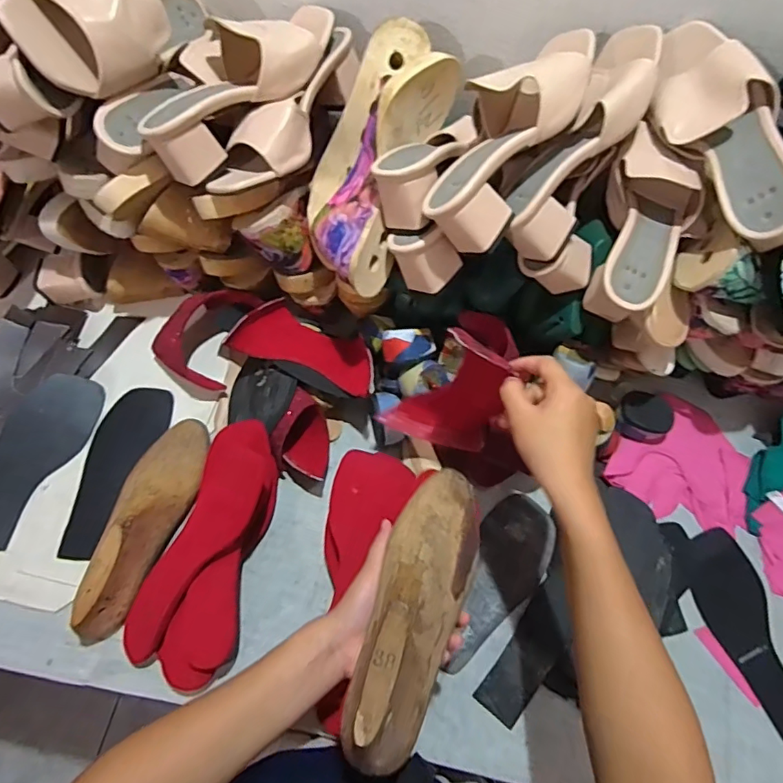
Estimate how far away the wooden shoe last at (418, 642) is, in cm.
41.6
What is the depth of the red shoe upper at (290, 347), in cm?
60.4
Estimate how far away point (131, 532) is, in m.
0.520
